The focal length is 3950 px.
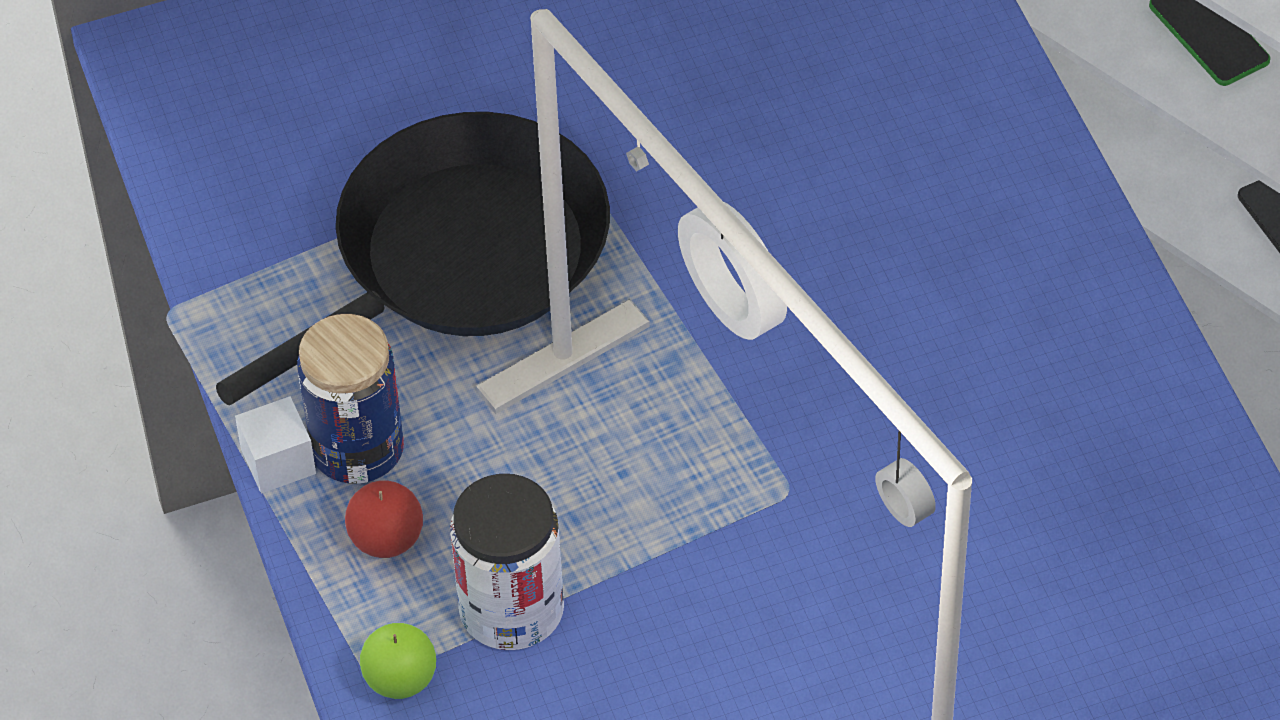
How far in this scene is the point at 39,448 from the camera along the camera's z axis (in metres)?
4.345

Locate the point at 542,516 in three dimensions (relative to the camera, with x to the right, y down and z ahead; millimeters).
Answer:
(-78, 124, 3141)

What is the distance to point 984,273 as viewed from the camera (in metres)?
3.453

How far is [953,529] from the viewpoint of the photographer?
2.819m

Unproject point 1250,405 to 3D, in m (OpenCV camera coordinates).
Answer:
(0.671, 0.050, 4.342)

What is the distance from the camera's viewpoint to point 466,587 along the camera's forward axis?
317.8cm

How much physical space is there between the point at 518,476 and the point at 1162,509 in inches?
21.77

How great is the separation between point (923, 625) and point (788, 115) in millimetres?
553

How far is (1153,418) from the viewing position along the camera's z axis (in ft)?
11.015

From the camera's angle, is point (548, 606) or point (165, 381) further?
point (165, 381)

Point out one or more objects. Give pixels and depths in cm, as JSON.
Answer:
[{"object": "nut", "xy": [637, 158], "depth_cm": 299.5}]

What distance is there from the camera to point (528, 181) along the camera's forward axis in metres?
3.519

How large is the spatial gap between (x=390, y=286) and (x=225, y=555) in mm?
879

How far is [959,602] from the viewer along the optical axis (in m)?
2.899

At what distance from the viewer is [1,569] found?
4.252 m

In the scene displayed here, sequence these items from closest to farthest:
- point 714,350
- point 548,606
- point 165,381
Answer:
point 548,606 → point 714,350 → point 165,381

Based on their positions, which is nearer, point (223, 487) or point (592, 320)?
point (592, 320)

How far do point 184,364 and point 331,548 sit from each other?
84.2 centimetres
